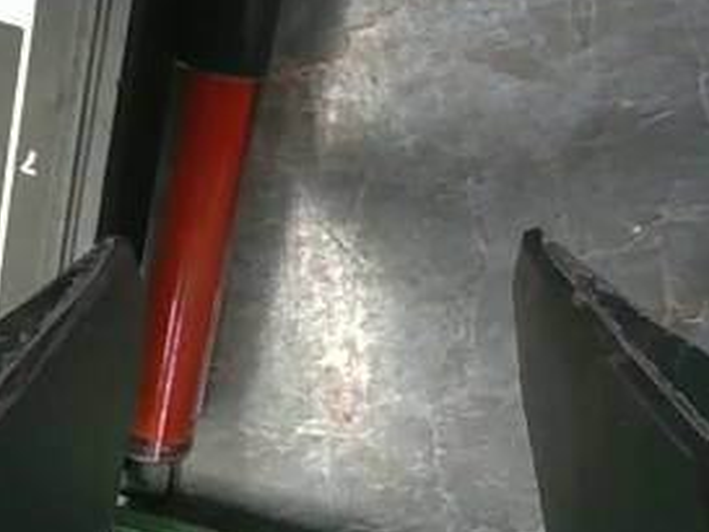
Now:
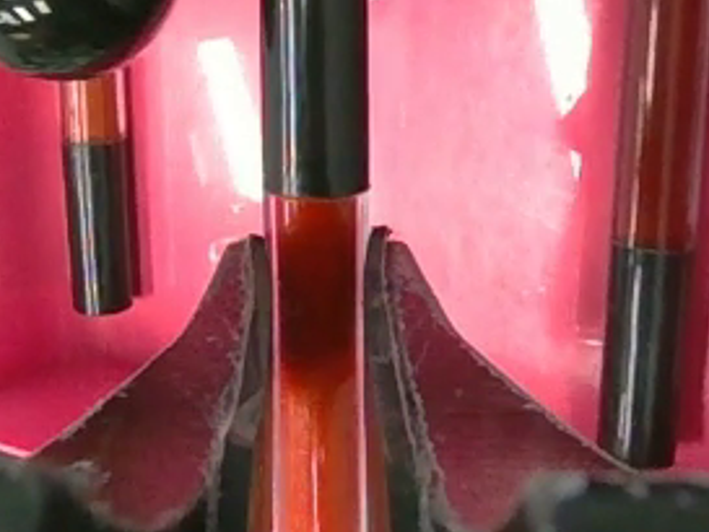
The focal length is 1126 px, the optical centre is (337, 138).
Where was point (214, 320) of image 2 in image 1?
on the gripper
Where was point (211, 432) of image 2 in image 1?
on the gripper
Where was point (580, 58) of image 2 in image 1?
out of view
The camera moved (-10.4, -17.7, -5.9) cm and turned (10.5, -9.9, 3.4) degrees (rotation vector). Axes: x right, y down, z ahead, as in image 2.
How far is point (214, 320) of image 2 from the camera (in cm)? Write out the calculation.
In image 1: it moves with the camera, so can't triangulate
Depth by eye ≈ 11.2 cm
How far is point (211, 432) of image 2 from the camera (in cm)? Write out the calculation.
In image 1: it moves with the camera, so can't triangulate
Depth by eye ≈ 8.4 cm
